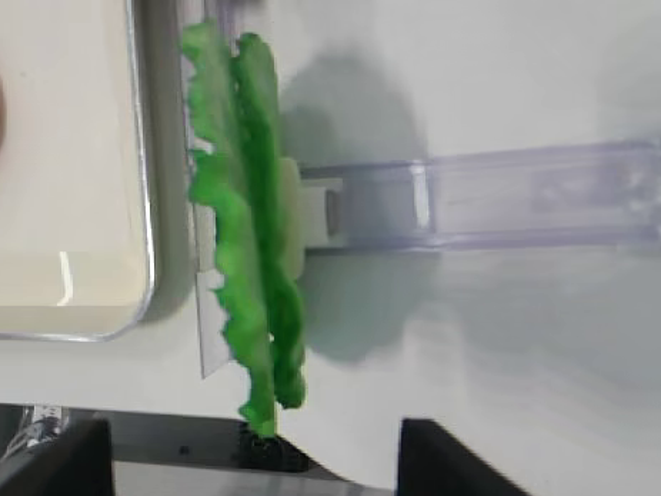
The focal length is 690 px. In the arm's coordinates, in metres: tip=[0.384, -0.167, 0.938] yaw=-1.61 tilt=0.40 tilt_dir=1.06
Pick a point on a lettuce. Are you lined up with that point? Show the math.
Lettuce: at (251, 230)
Where the gripper would land: (397, 311)
Error right in the image ≈ -0.016 m
Error up in the image ≈ 0.037 m
Image right, in the arm's axes = (cos(yaw), sin(yaw)) = (cos(-1.61), sin(-1.61)) = (-0.039, -0.999)
Image up, in the arm's axes = (-sin(yaw), cos(yaw)) = (0.999, -0.039)
Move = error right × image right + error up × image up = -0.016 × (-0.039, -0.999) + 0.037 × (0.999, -0.039) = (0.038, 0.015) m
Goal = tip + move = (0.384, -0.167) + (0.038, 0.015) = (0.422, -0.152) m
Distance to move = √(0.038² + 0.015²) = 0.041 m
Lined up (within 0.02 m)? 0.041 ≥ 0.02, so no
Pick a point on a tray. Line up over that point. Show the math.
Tray: at (102, 306)
Where the gripper would land: (397, 311)
Error right in the image ≈ -0.129 m
Error up in the image ≈ -0.006 m
Image right, in the arm's axes = (cos(yaw), sin(yaw)) = (cos(-1.61), sin(-1.61)) = (-0.039, -0.999)
Image up, in the arm's axes = (-sin(yaw), cos(yaw)) = (0.999, -0.039)
Move = error right × image right + error up × image up = -0.129 × (-0.039, -0.999) + (-0.006) × (0.999, -0.039) = (-0.001, 0.129) m
Goal = tip + move = (0.384, -0.167) + (-0.001, 0.129) = (0.383, -0.038) m
Distance to move = √((-0.001)² + 0.129²) = 0.129 m
Lined up to begin with (within 0.02 m)? 0.129 ≥ 0.02, so no
